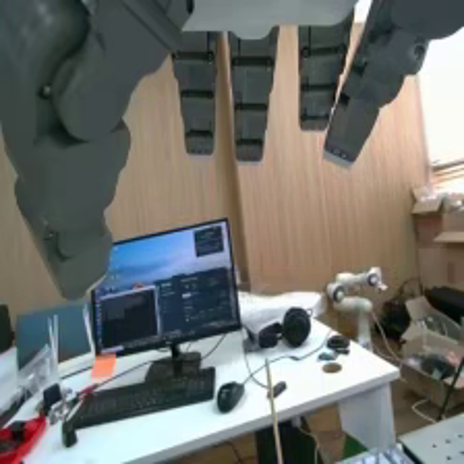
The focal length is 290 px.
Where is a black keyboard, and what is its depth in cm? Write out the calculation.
Pixel: (104, 407)
Opposite edges: (78, 412), (214, 383)
Apparent span = √((214 − 78)² + (412 − 383)²) = 139 px
Physical span ≈ 42.6 cm
Depth = focal length × physical span / apparent span = 290 × 42.6 / 139 = 88.9 cm
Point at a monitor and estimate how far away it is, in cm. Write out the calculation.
Pixel: (170, 288)
Opposite edges: (93, 303), (233, 276)
Apparent span = √((233 − 93)² + (303 − 276)²) = 143 px
Physical span ≈ 53.4 cm
Depth = focal length × physical span / apparent span = 290 × 53.4 / 143 = 108.3 cm
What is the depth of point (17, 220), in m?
2.553
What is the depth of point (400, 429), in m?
1.802
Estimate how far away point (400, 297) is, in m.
3.022
